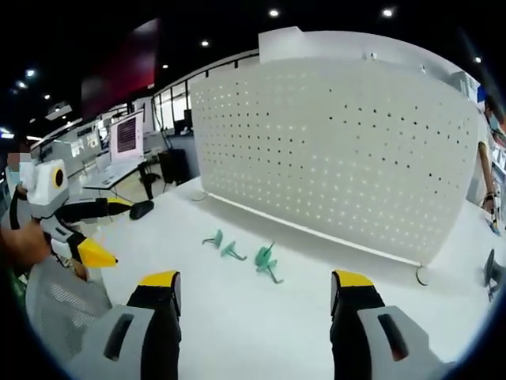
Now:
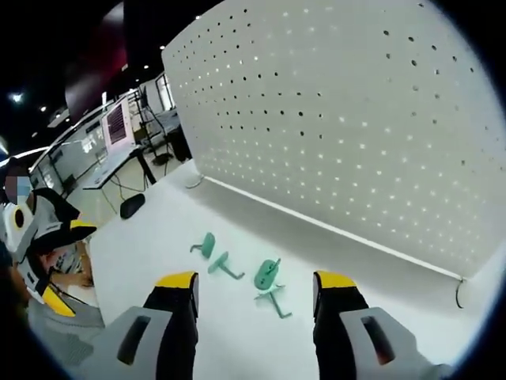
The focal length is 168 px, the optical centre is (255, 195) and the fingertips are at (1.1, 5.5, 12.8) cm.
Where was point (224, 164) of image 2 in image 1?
[229, 184]
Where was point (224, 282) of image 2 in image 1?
[232, 262]
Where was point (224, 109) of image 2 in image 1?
[238, 143]
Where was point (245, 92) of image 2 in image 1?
[259, 134]
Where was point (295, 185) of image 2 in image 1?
[291, 202]
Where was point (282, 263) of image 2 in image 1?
[274, 250]
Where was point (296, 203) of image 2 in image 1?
[292, 216]
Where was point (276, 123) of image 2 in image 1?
[281, 158]
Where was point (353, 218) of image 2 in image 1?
[341, 226]
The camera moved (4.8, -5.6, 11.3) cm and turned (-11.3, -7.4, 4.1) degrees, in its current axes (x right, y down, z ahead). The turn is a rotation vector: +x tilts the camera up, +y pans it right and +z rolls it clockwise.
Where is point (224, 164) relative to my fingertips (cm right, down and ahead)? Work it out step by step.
In image 1: (229, 184)
Lens distortion: small
Without the rotation = (229, 184) rotated by (11.3, 7.4, -4.1) degrees = (249, 151)
Shift in x = 249 - 224 = 25 px
Pixels from centre = 249 - 255 = -6 px
Depth = (focal length · move right - pixels from centre · move ahead) / shift = (168 · 4.8 - (-6) · 11.3) / 25 = (806.4 - (-67.8)) / 25 = 874.2 / 25 = 35.0 cm
Right of the camera ≈ -6.7 cm
Down from the camera ≈ -6.8 cm
From the fingertips = (right, down, depth) - fingertips = (-6.7, -6.8, 35.0) - (1.1, 5.5, 12.8) = (-7.8, -12.3, 22.2) cm
If I closed now, would that point be between the fingertips? no
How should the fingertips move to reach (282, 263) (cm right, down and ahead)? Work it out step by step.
In image 1: (274, 250)
Lens distortion: small
Without the rotation = (274, 250) rotated by (11.3, 7.4, -4.1) degrees = (298, 214)
Shift in y = 214 - 263 = -49 px
Pixels from centre = 214 - 195 = 19 px
Depth = (focal length · move down - pixels from centre · move ahead) / shift = (168 · (-5.6) - 19 · 11.3) / (-49) = (-940.8 - 214.7) / (-49) = -1155.5 / (-49) = 23.6 cm
Right of the camera ≈ 4.0 cm
Down from the camera ≈ 10.3 cm
From the fingertips = (right, down, depth) - fingertips = (4.0, 10.3, 23.6) - (1.1, 5.5, 12.8) = (2.9, 4.8, 10.8) cm
If I closed now, would that point be between the fingertips? no
